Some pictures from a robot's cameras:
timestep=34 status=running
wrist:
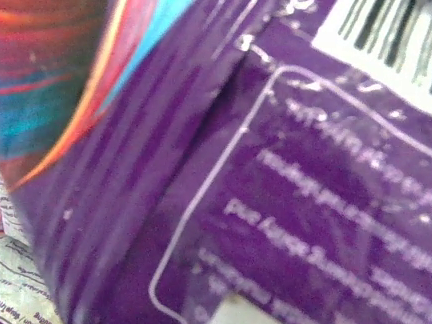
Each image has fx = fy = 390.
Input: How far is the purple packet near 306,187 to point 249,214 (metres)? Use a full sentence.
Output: The distance separating the purple packet near 306,187 and point 249,214 is roughly 0.008 m.
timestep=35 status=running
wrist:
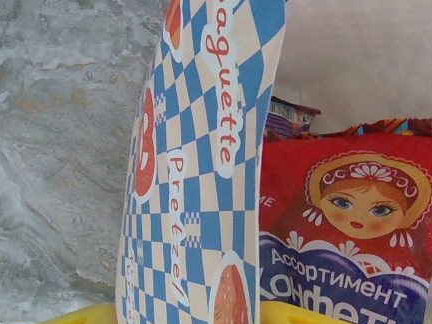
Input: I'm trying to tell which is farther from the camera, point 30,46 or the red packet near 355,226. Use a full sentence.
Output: Of point 30,46 and the red packet near 355,226, the one with the larger depth is point 30,46.
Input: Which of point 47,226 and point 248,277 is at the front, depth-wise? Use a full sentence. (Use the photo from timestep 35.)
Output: Comparing point 47,226 and point 248,277, the smaller distance from the camera belongs to point 248,277.
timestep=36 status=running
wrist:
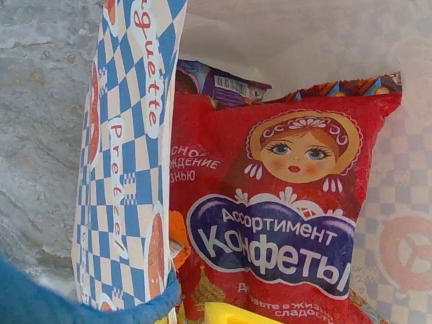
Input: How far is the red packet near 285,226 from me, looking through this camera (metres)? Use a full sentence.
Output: Measured from the camera, the red packet near 285,226 is 0.239 m away.
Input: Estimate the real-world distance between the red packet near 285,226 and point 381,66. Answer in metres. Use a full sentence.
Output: The estimated distance from point 381,66 to the red packet near 285,226 is 0.138 m.
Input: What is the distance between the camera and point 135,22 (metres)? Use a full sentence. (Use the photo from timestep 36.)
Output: Point 135,22 is at a depth of 0.112 m.
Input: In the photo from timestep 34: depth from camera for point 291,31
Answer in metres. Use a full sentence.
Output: The distance from the camera to point 291,31 is 0.055 m.
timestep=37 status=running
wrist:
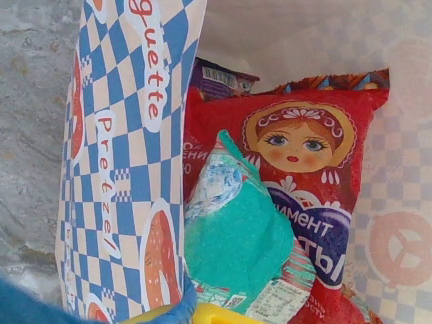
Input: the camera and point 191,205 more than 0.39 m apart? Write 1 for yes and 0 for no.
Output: 0
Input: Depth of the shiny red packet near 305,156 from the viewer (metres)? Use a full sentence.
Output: The camera is separated from the shiny red packet near 305,156 by 0.244 m.
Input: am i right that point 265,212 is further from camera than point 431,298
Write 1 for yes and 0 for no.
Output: 0
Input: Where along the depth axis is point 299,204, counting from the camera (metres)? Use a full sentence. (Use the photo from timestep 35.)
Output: Point 299,204 is at a depth of 0.230 m.
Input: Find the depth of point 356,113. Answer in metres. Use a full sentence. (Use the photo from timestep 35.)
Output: The distance between the lens and point 356,113 is 0.326 m.
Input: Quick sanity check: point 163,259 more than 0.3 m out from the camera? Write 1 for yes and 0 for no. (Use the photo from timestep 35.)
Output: 0
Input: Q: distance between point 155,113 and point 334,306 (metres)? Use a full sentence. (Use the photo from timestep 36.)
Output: Taking depth into account, point 155,113 and point 334,306 are 0.187 m apart.
